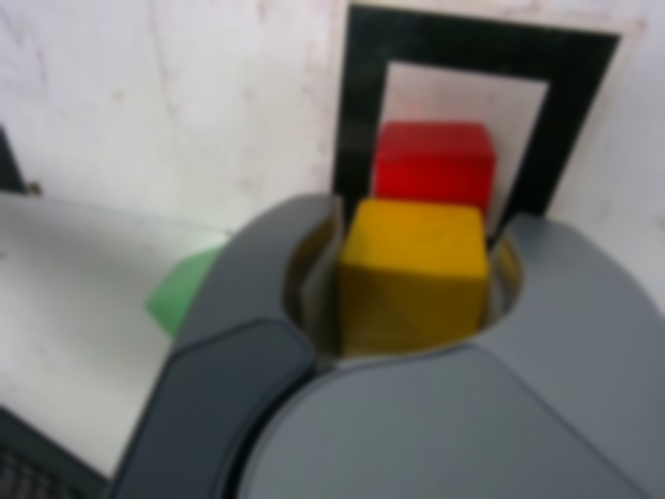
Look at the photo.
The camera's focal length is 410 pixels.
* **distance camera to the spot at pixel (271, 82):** 169 mm
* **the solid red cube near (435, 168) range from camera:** 137 mm
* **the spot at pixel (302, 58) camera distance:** 162 mm
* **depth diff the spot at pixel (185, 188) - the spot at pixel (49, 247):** -40 mm
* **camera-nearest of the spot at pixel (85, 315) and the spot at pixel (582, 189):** The spot at pixel (582, 189)
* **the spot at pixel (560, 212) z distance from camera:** 178 mm
